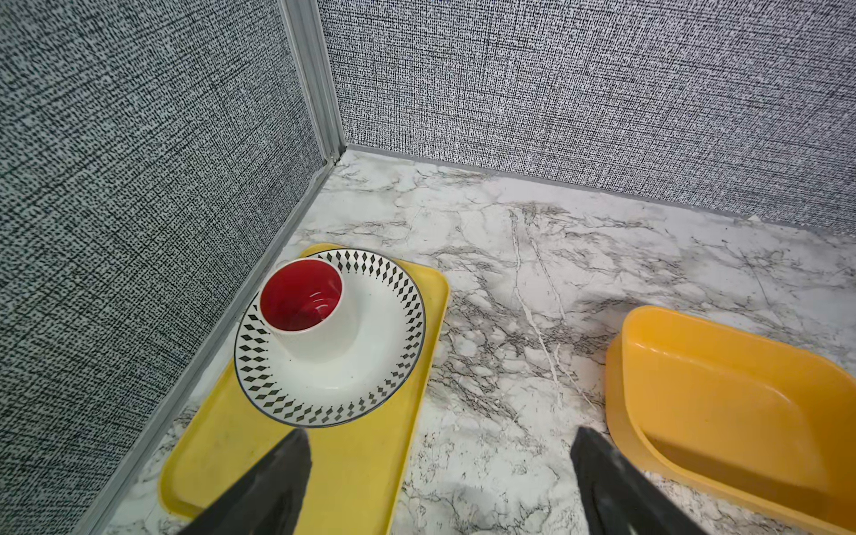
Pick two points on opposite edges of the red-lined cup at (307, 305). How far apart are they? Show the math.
True size ≈ 10.6 cm
Opposite edges: (277, 268), (345, 350)
Apparent size = sqrt((345 - 277)^2 + (350 - 268)^2) = 107 px
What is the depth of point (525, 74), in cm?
47.6
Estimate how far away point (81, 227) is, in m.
0.257
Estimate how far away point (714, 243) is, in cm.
48.3
